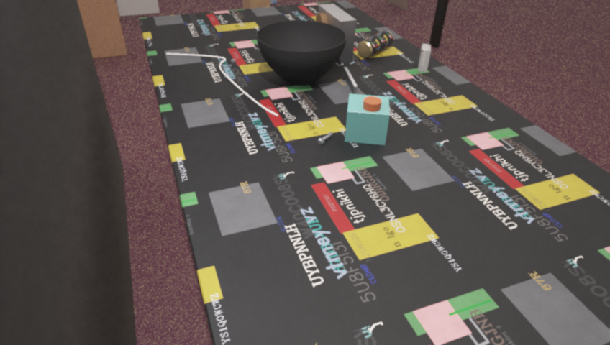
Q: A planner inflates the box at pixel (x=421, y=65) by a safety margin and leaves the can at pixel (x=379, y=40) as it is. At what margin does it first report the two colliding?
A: 4.7 inches
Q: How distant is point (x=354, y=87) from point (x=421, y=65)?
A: 10.3 inches
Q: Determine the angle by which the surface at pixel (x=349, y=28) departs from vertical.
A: 0 deg
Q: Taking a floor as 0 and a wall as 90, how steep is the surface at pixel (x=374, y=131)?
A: 90 deg
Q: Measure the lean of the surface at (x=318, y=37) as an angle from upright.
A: 21 deg
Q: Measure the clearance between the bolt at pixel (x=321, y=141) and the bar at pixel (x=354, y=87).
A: 8.2 inches
